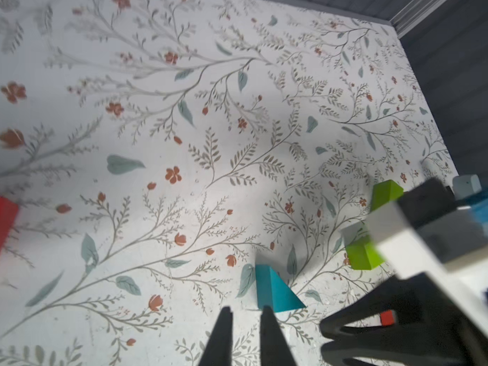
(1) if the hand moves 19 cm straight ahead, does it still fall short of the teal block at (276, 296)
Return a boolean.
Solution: False
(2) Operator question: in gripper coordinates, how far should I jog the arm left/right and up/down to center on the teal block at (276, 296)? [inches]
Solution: right by 1.2 / down by 4.0
